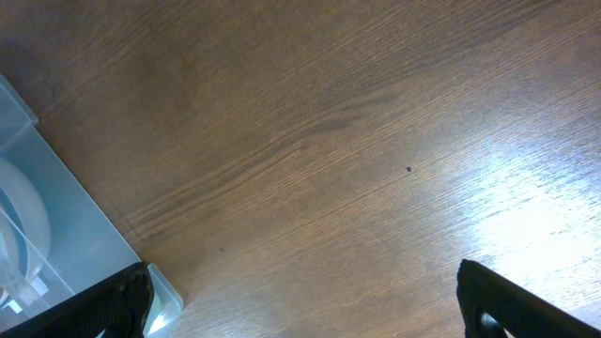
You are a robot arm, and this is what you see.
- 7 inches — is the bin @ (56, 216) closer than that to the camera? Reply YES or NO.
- NO.
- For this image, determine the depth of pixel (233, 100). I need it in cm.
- 30.9 centimetres.
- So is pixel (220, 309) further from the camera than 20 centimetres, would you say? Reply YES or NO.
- YES.
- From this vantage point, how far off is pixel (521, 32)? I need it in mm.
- 265 millimetres.
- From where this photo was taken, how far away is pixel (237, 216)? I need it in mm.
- 338 millimetres.
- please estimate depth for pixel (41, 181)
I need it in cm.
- 35.4 centimetres.
